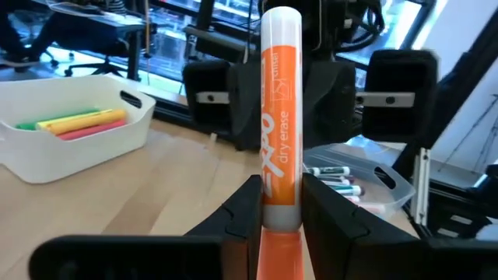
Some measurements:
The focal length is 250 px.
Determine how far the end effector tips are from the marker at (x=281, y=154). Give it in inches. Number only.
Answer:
0.8
